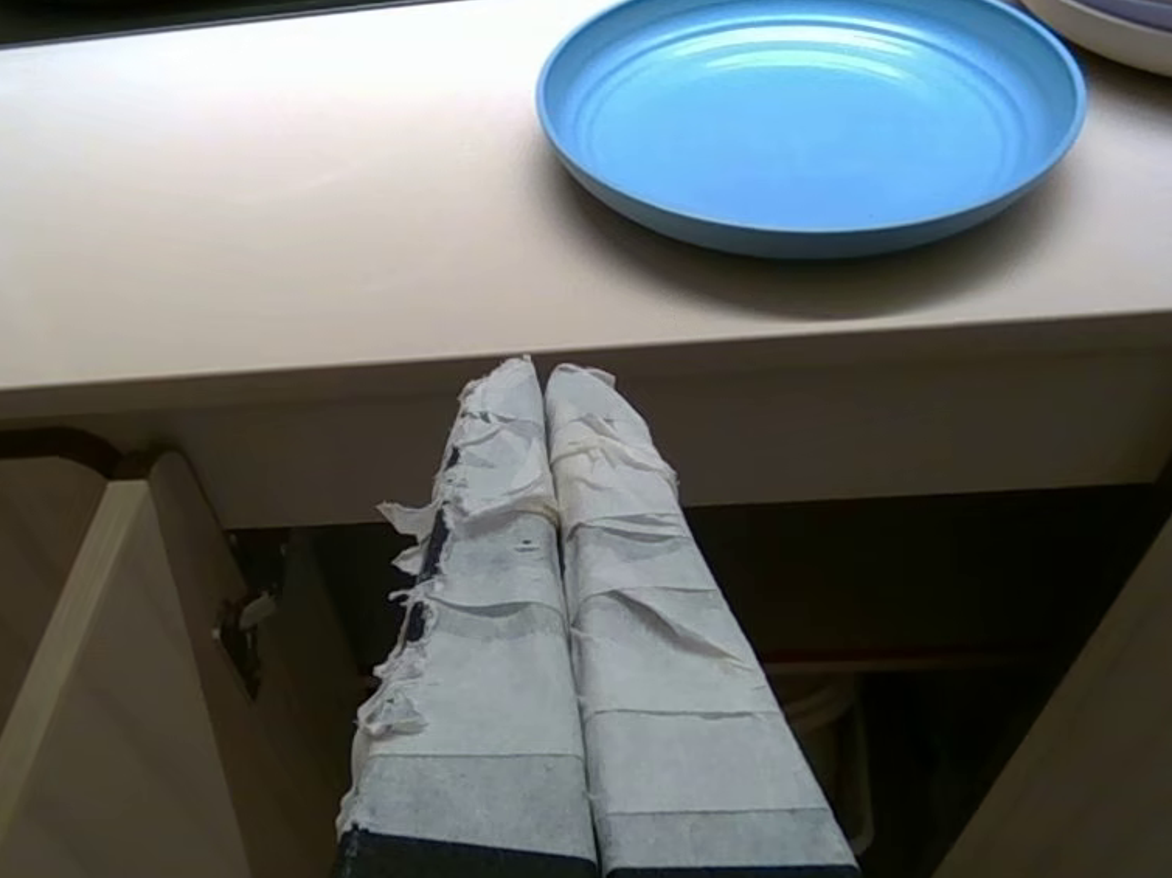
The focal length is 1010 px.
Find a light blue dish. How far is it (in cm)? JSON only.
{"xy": [812, 103], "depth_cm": 40.9}
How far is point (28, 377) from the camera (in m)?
0.360
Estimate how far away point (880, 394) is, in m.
0.363
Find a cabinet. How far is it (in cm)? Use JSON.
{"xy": [114, 729], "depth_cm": 34.9}
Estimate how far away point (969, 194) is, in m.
0.352
